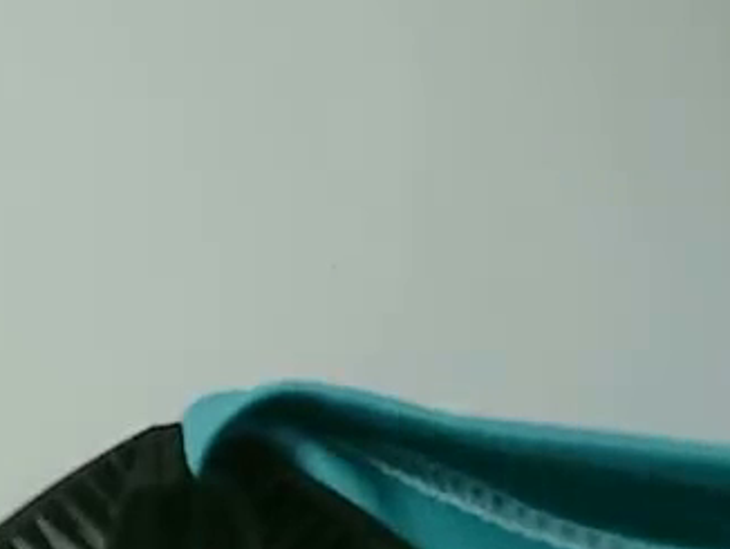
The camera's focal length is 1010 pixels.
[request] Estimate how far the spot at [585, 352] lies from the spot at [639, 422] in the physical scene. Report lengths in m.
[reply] about 0.045m
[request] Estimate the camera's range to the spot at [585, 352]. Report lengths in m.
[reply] about 0.564m
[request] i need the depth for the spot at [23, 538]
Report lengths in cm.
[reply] about 10.5cm
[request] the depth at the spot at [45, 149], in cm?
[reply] about 59.6cm
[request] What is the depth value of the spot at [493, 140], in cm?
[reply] about 58.5cm
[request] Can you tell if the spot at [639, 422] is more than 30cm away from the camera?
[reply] yes
